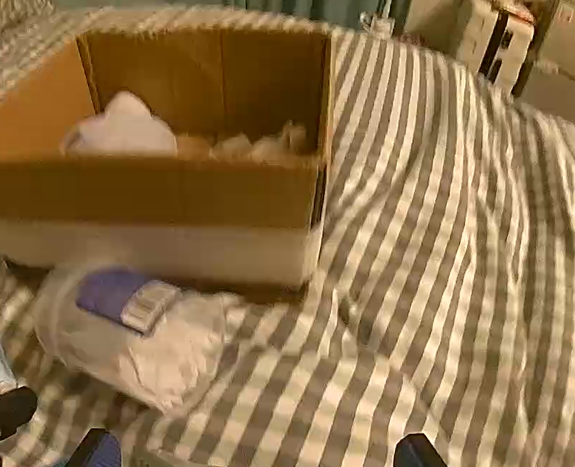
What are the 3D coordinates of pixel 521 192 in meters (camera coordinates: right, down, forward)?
(0.230, -0.051, 0.399)

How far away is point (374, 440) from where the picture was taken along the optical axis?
0.589ft

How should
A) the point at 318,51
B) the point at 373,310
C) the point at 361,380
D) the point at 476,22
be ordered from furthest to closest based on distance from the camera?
the point at 476,22 > the point at 318,51 > the point at 373,310 > the point at 361,380

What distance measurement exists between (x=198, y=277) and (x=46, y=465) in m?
0.135

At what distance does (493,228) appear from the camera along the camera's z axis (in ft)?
1.130

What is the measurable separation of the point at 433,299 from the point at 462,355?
1.62 inches

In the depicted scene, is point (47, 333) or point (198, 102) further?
point (198, 102)

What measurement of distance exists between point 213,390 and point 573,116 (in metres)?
1.927

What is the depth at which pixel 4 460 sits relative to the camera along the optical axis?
0.588 ft

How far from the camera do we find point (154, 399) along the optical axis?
0.184 metres

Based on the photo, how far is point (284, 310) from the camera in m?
0.253

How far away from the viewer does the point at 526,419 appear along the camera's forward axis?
22.1 centimetres

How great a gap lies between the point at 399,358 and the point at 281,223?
111 millimetres

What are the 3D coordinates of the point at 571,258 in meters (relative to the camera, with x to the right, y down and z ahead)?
(0.243, 0.008, 0.326)

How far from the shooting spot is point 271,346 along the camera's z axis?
226 mm

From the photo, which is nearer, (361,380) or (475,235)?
(361,380)

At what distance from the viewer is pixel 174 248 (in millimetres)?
231

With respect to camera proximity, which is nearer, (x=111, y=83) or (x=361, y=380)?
(x=361, y=380)

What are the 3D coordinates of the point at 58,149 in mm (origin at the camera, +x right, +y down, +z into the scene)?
(-171, -71, 305)

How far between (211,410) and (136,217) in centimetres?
10.2

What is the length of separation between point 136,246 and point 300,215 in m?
0.091

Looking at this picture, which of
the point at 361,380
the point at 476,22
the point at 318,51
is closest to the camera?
the point at 361,380

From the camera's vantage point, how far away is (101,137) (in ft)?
0.903
